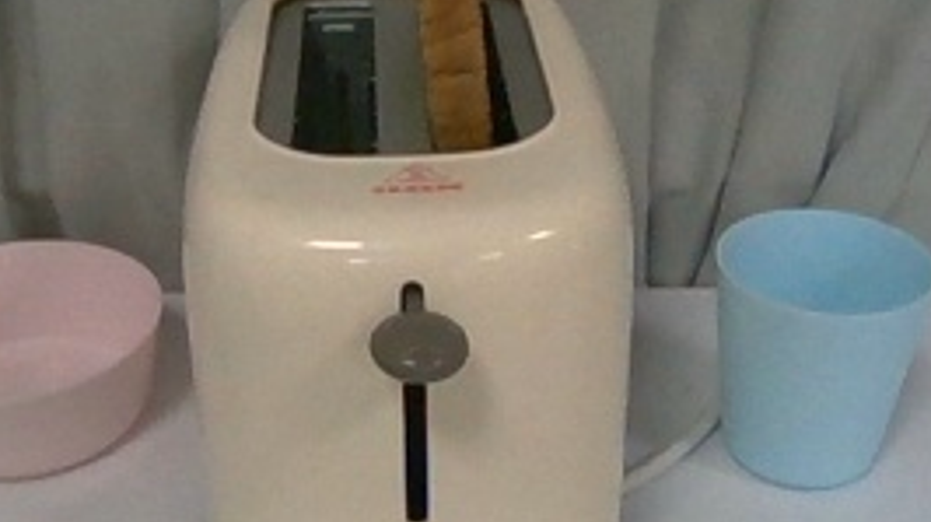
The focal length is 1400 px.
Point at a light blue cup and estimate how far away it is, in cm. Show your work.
Position in the image: (785, 341)
Edges: (827, 211), (827, 485)
Size in the image = 485 - 211 = 274 px
Actual size ≈ 10.1 cm
Depth = focal length · actual size / size in the image = 1400 · 10.1 / 274 = 51.6 cm
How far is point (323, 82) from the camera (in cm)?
49.2
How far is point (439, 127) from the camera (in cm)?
42.3
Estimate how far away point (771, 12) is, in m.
0.535
